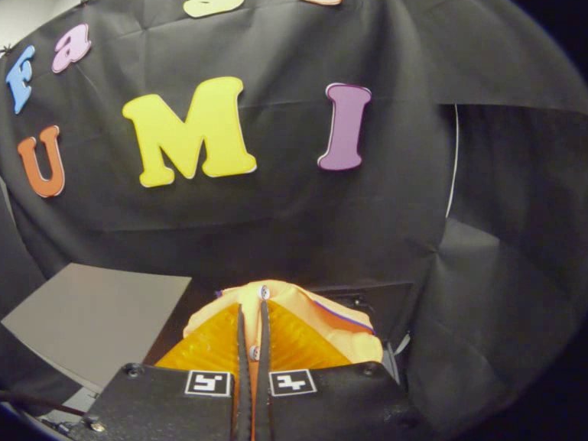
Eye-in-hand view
Query: Can you tell me whether point <273, 331> or point <279, 240> is closer to the camera?
Result: point <273, 331>
Query: Not the pixel distance, the real one: how far is point <268, 322> from point <277, 76> (cm)? Roughly is fine. Don't use digits.
Result: sixty-three centimetres
Query: Compute the depth of point <362, 94> in camera coordinates. (Unit: cm) Roughly is fine. Don't use digits.
Result: fifty-seven centimetres
Query: What's the difference between how far point <368, 273> is and how far point <277, 76> is from the camera (cm)? Roughly is fine. Don't use digits.
Result: thirty-five centimetres
Query: From the camera, how far is point <258, 79> (cm)? Roughly is fine. Don't use digits.
Result: fifty-two centimetres
